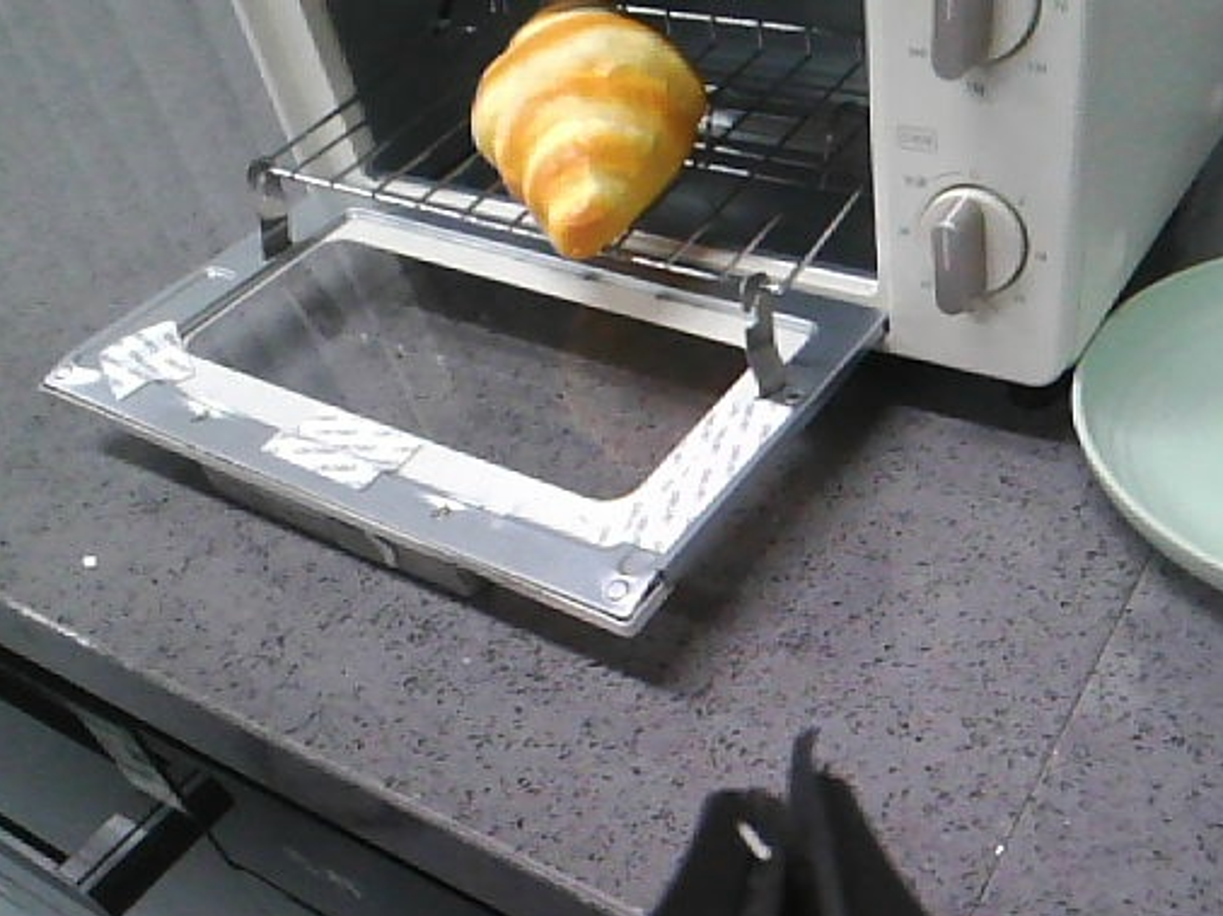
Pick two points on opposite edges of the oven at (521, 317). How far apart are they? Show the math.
Real size ≈ 37.8 cm
Edges: (126, 317), (1103, 317)
Apparent size = 1103 - 126 = 977 px
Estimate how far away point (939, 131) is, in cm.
35.9
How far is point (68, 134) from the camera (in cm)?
71.7
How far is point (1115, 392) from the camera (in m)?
0.416
